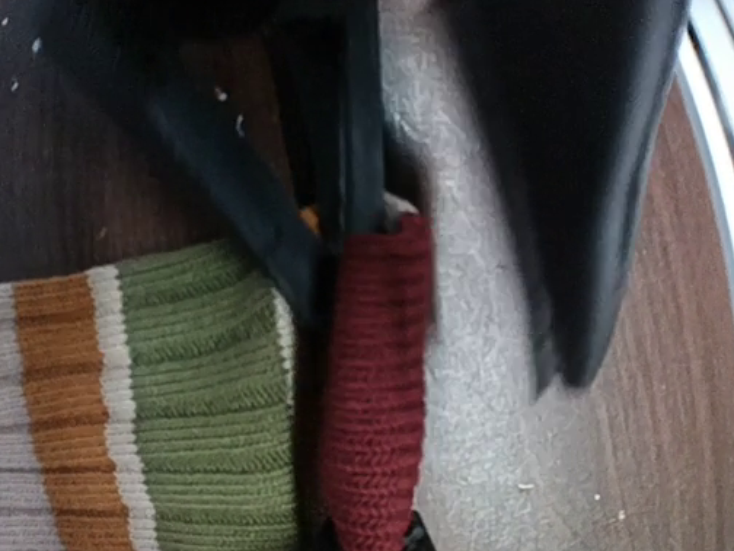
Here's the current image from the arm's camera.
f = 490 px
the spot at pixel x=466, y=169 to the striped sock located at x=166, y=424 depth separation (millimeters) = 22
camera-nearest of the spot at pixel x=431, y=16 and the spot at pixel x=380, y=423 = spot at pixel x=380, y=423
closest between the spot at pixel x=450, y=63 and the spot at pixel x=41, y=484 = spot at pixel x=41, y=484
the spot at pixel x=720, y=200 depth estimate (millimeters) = 127
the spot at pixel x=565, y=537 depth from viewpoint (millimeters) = 105
